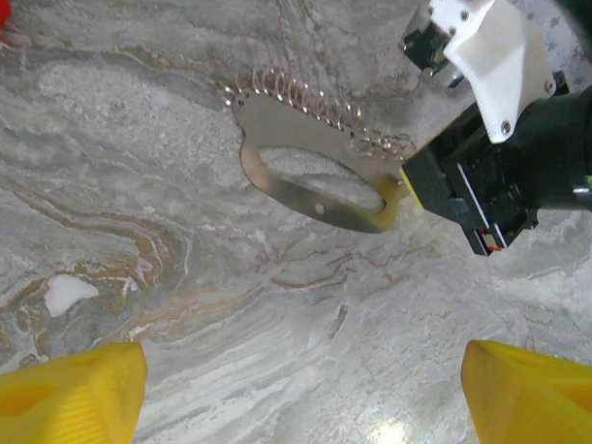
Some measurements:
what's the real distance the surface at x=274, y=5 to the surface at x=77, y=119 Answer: 19 cm
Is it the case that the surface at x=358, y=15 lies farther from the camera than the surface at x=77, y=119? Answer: Yes
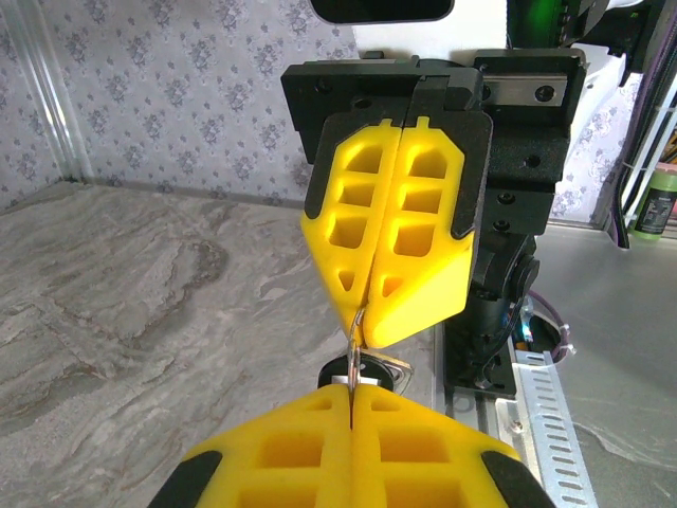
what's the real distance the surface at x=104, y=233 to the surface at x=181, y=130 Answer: 25 cm
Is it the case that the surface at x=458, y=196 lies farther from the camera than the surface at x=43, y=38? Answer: No
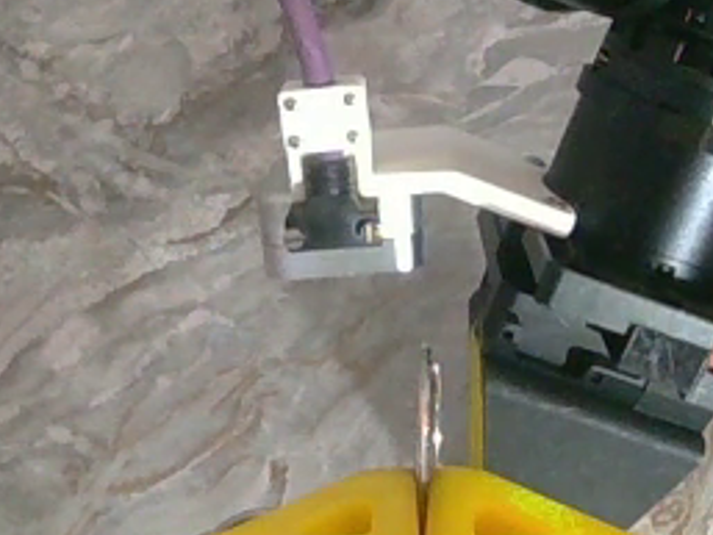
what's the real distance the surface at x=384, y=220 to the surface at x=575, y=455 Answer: 8 cm
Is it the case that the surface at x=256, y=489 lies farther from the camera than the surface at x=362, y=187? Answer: Yes
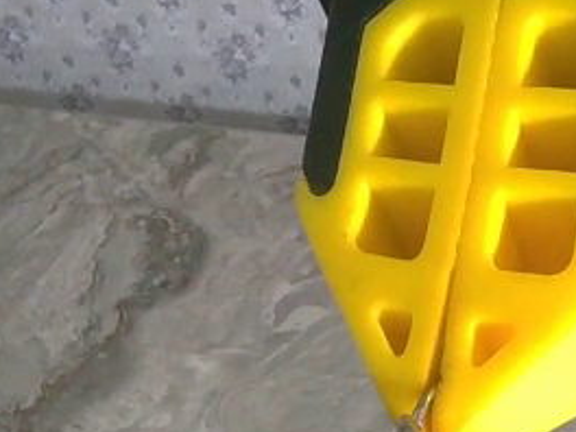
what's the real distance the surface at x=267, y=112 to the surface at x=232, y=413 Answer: 42 cm
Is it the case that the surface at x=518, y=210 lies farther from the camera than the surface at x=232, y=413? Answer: No
